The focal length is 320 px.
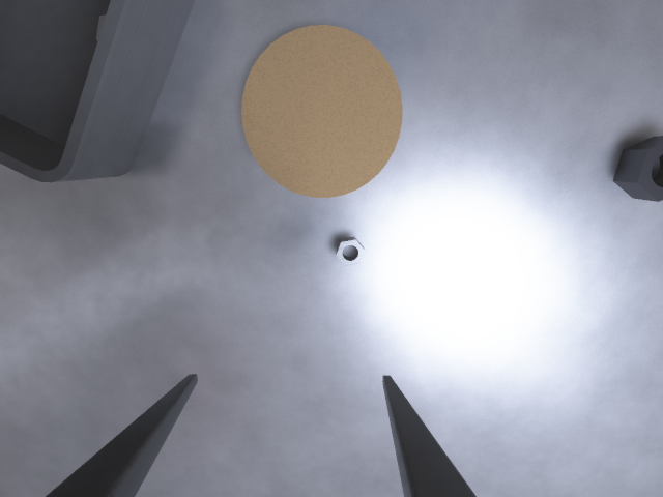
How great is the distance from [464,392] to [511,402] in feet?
0.122

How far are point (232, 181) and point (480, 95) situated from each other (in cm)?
15.5

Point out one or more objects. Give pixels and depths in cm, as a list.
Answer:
- tray (57, 76): 18.2 cm
- nut (349, 259): 20.9 cm
- coaster (321, 111): 18.6 cm

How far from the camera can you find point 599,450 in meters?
0.258

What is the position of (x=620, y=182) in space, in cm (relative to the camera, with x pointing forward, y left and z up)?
(19.7, -17.5, 4.0)

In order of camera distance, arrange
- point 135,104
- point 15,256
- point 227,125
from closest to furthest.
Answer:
point 135,104 → point 227,125 → point 15,256

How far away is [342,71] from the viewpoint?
0.181 meters

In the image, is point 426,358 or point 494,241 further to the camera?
point 426,358

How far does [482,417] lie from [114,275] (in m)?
0.286

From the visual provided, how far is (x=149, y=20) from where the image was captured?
15.0 cm

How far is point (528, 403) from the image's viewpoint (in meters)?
0.246

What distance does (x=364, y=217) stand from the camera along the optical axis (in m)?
0.207

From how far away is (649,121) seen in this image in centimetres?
19.2

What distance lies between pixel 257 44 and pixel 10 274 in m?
0.220

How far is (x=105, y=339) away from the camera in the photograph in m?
0.230

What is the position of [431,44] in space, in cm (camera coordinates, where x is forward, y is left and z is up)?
(18.1, -5.6, 11.4)

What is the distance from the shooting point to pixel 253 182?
0.659 feet
